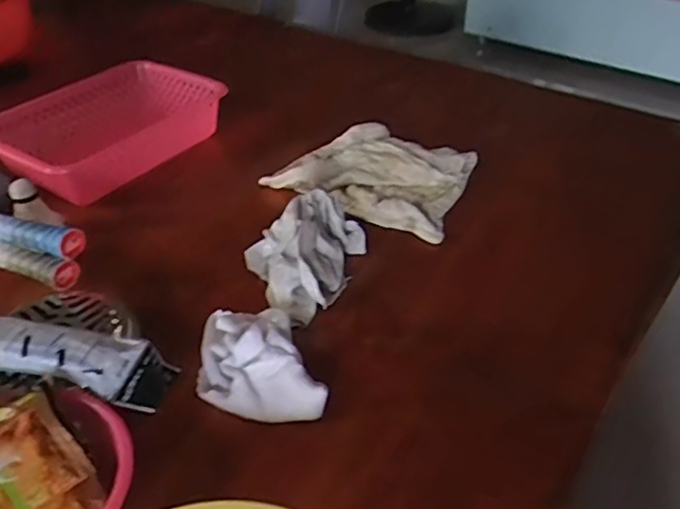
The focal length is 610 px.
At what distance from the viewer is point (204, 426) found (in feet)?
1.75

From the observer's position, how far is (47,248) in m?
0.60

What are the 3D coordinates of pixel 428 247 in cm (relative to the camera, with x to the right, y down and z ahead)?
(10.4, -0.8, 71.2)

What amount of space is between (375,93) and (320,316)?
0.53 meters

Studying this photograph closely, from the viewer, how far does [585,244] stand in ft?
3.34

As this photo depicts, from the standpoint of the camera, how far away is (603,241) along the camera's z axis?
3.294 ft

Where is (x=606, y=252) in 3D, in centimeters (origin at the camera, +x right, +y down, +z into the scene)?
(45.1, -0.4, 102.6)

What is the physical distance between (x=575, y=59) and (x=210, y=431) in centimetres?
192.4

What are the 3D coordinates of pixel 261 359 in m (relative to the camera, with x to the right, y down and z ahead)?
(-0.069, 0.092, 0.534)

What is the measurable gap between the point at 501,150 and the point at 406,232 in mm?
219

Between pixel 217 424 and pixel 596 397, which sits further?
pixel 596 397

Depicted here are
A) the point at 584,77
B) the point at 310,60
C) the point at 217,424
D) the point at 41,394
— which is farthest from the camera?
the point at 584,77

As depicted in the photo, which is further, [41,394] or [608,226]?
[608,226]

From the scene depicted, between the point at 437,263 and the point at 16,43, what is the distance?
95.7 centimetres

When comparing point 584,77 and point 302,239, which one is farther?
point 584,77

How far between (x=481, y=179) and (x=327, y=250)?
1.194 feet

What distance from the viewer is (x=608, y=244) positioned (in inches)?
39.65

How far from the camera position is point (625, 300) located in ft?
3.67

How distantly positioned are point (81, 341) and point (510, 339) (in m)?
0.43

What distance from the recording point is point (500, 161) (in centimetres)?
86.6

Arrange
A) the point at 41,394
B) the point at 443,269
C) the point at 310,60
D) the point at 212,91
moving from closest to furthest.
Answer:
the point at 41,394 → the point at 443,269 → the point at 212,91 → the point at 310,60

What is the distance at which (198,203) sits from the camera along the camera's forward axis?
79.2cm

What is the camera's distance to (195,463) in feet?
1.72
